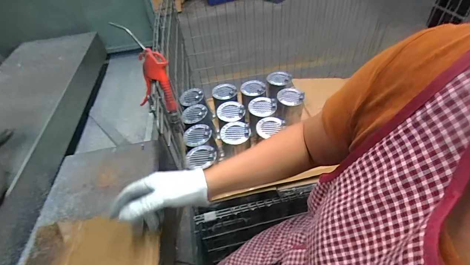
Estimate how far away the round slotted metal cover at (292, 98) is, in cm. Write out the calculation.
Edges: (276, 97), (304, 96)
Real size: about 9.1 cm
Size in pixels = sqrt((304 - 276)^2 + (97 - 96)^2) = 28 px
Focal length: about 260 px
Depth = focal length * real size / size in pixels = 260 * 9.1 / 28 = 84.5 cm
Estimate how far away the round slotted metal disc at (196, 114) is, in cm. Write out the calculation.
Edges: (181, 118), (208, 109)
Real size: about 9.2 cm
Size in pixels = sqrt((208 - 181)^2 + (118 - 109)^2) = 28 px
Depth = focal length * real size / size in pixels = 260 * 9.2 / 28 = 85.4 cm
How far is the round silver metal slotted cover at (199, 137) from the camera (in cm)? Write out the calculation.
Edges: (183, 135), (211, 135)
Real size: about 8.6 cm
Size in pixels = 211 - 183 = 28 px
Depth = focal length * real size / size in pixels = 260 * 8.6 / 28 = 79.9 cm
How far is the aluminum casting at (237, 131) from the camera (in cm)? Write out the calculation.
Edges: (219, 132), (251, 133)
Real size: about 9.3 cm
Size in pixels = sqrt((251 - 219)^2 + (133 - 132)^2) = 32 px
Depth = focal length * real size / size in pixels = 260 * 9.3 / 32 = 75.6 cm
